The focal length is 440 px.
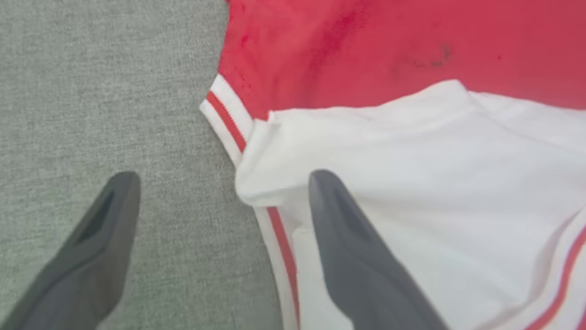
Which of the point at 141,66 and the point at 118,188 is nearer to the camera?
the point at 118,188

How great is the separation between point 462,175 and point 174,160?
10.4 centimetres

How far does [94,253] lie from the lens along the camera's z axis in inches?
2.97

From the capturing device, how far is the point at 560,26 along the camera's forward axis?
22.2cm

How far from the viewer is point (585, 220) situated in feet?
0.548

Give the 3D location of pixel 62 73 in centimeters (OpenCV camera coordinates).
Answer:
(-9.7, -3.8, 17.0)

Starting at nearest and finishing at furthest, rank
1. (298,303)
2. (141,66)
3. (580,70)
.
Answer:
(298,303) → (141,66) → (580,70)

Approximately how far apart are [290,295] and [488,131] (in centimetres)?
9.1

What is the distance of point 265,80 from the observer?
17.0 centimetres

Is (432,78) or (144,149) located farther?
(432,78)

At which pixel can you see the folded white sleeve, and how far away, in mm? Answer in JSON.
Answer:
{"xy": [437, 203], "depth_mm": 152}

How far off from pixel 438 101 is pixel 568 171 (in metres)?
0.053

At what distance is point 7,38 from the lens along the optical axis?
0.174 m

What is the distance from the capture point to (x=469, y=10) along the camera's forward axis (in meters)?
0.214

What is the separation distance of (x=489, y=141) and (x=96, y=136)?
0.476ft

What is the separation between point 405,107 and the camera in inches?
6.45

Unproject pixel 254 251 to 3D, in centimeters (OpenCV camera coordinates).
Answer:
(-1.4, 3.1, 15.6)

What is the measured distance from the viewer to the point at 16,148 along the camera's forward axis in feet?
0.508
